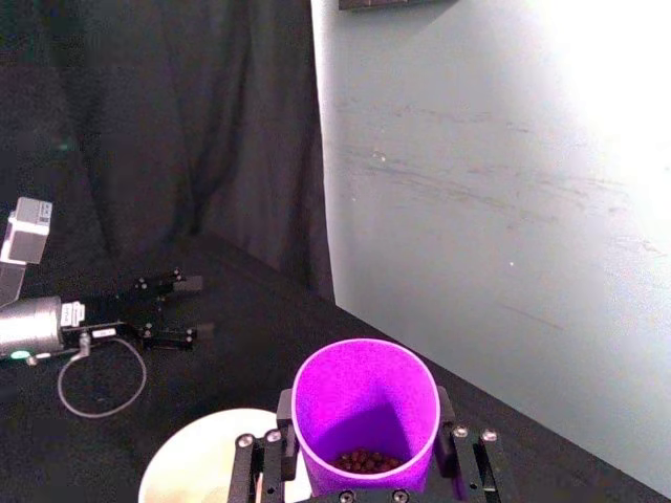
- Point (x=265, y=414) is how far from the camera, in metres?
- Maybe 0.376 m.
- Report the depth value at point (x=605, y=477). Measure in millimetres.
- Maybe 400 mm.
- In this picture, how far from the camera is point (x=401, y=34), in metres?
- About 0.792 m.
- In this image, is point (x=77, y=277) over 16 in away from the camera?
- yes
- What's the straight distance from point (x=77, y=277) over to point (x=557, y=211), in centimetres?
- Straight line: 87.4 cm.
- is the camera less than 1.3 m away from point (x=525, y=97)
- yes
